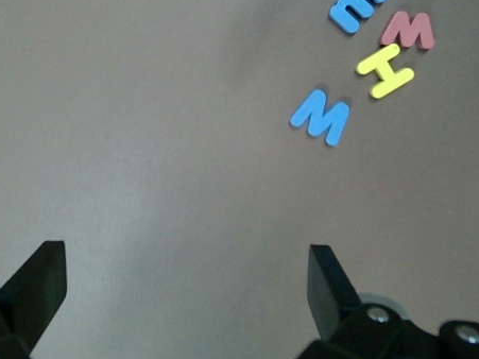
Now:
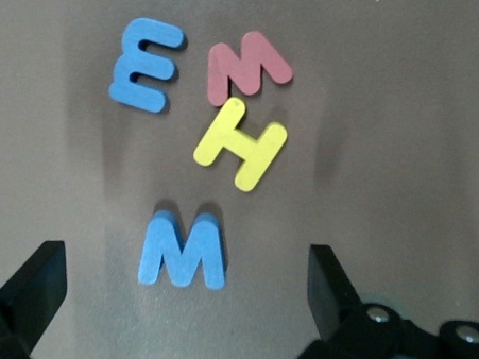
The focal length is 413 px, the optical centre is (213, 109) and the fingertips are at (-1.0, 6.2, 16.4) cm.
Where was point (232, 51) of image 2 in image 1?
[408, 18]
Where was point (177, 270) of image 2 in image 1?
[315, 124]
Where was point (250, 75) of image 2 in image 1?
[410, 36]
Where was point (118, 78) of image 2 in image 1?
[339, 4]
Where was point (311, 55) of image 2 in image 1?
[448, 40]
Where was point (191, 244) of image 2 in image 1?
[331, 113]
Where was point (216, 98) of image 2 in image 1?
[386, 39]
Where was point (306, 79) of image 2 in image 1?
[437, 52]
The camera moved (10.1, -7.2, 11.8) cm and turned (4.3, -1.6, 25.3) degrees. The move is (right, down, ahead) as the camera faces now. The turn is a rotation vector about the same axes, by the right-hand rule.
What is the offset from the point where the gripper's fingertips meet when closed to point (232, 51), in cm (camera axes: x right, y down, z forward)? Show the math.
Same point in image 1: (408, 18)
Lens distortion: small
Without the rotation = (408, 18) rotated by (-4.3, 1.6, -25.3) degrees = (367, -28)
Parallax in x = 367 − 232 = 135 px
Pixels from centre = 367 − 213 = 154 px
Depth = (focal length × move right − pixels from centre × move ahead) ÷ parallax = (413 × 10.1 − 154 × 11.8) ÷ 135 = (4171.3 − 1817.2) ÷ 135 = 2354.1 ÷ 135 = 17.4 cm
Right of the camera = (x − centre x) × depth ÷ focal length = (232 − 213) × 17.4 ÷ 413 = 0.8 cm
Down from the camera = (y − centre y) × depth ÷ focal length = (51 − 109) × 17.4 ÷ 413 = -2.4 cm
Offset = (right, down, depth) − fingertips = (0.8, -2.4, 17.4) − (-1.0, 6.2, 16.4) = (1.8, -8.6, 1.0) cm
Is that point where the fingertips would close? no
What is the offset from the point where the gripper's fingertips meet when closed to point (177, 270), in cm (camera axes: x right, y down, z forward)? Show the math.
Same point in image 1: (315, 124)
Lens distortion: small
Without the rotation = (315, 124) rotated by (-4.3, 1.6, -25.3) degrees = (330, 106)
Parallax in y = 106 − 270 = -164 px
Pixels from centre = 106 − 109 = -3 px
Depth = (focal length × move down − pixels from centre × move ahead) ÷ parallax = (413 × (-7.2) − (-3) × 11.8) ÷ (-164) = (-2973.6 − (-35.4)) ÷ (-164) = -2938.2 ÷ (-164) = 17.9 cm
Right of the camera = (x − centre x) × depth ÷ focal length = (177 − 213) × 17.9 ÷ 413 = -1.6 cm
Down from the camera = (y − centre y) × depth ÷ focal length = (270 − 109) × 17.9 ÷ 413 = 7.0 cm
Offset = (right, down, depth) − fingertips = (-1.6, 7.0, 17.9) − (-1.0, 6.2, 16.4) = (-0.6, 0.8, 1.5) cm
Is that point where the fingertips would close? maybe
